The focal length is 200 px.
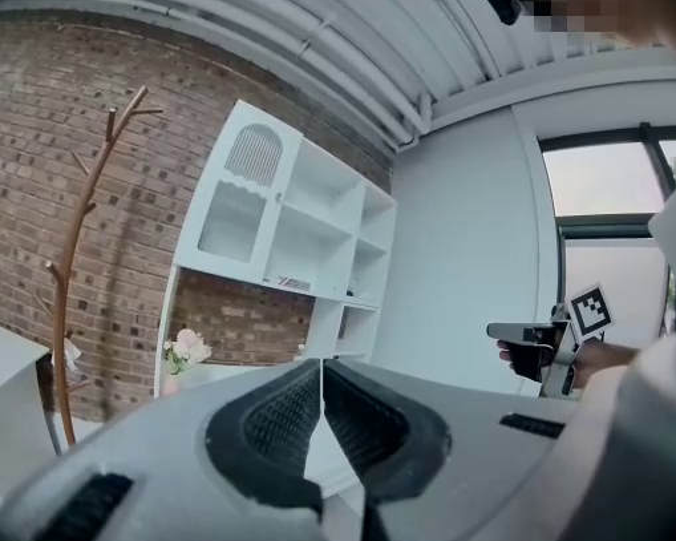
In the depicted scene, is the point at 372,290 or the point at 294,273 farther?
the point at 372,290

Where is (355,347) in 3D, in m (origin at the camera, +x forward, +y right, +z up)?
(1.118, 0.103, -0.443)

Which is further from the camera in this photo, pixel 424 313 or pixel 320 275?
pixel 424 313

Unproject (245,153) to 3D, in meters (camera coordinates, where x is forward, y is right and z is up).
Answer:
(0.600, -0.324, 0.417)

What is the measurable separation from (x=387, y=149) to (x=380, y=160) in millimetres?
161

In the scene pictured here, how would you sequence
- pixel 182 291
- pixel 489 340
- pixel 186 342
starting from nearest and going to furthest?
pixel 186 342, pixel 182 291, pixel 489 340

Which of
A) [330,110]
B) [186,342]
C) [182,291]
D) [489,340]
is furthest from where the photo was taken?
[330,110]

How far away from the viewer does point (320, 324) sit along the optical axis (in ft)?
3.31

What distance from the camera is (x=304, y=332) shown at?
3.803 feet

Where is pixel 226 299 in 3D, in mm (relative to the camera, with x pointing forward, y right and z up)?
(869, -531, -145)

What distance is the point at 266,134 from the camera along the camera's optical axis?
0.64 metres

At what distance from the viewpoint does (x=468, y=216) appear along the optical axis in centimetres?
118.1

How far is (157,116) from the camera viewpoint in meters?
0.57

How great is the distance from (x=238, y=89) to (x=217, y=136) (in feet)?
1.20

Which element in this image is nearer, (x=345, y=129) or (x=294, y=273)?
(x=294, y=273)

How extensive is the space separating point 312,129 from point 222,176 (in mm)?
890

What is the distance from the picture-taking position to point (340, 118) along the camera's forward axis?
1307 millimetres

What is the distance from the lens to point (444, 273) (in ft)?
4.02

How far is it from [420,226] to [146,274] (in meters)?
1.66

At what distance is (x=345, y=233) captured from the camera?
3.102 ft

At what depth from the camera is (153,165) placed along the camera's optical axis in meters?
0.61

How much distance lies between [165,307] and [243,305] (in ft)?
1.49

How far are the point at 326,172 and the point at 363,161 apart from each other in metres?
0.65
